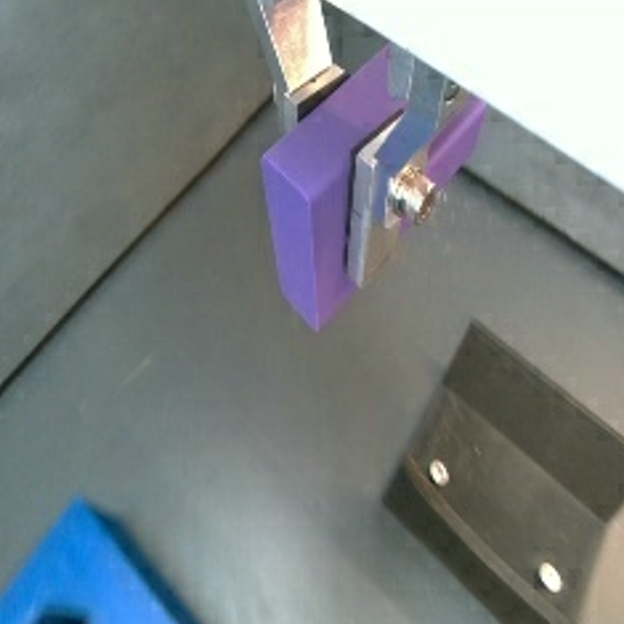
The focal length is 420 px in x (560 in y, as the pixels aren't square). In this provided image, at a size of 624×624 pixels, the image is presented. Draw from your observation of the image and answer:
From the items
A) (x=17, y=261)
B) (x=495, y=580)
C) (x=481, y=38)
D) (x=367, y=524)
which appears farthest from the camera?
(x=17, y=261)

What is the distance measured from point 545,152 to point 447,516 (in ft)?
0.826

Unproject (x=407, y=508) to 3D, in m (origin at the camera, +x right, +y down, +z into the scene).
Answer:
(0.056, 0.086, 0.241)

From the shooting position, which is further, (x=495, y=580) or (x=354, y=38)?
(x=354, y=38)

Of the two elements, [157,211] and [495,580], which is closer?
[495,580]

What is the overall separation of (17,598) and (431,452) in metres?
0.242

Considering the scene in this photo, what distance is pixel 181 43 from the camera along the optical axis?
35.5cm

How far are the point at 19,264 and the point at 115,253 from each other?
6.5 cm

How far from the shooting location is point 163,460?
11.17 inches

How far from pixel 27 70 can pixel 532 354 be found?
399 mm

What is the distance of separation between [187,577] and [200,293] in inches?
6.17

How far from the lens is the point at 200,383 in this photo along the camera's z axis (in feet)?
1.001

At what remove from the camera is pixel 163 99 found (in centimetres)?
35.1

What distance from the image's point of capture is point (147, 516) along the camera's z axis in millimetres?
270

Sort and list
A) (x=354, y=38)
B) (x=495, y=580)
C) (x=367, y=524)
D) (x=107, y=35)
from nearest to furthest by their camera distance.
(x=495, y=580)
(x=367, y=524)
(x=107, y=35)
(x=354, y=38)

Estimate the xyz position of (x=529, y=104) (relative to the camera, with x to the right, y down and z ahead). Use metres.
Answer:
(0.036, -0.025, 0.068)

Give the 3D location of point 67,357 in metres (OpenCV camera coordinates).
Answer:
(-0.186, 0.026, 0.315)

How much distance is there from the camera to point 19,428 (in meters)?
0.294

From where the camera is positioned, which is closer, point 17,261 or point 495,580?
point 495,580

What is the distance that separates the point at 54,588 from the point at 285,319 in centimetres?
18.9

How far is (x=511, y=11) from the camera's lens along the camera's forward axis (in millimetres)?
65

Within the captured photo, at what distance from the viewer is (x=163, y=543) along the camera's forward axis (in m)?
0.264

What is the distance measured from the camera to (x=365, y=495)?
0.273m
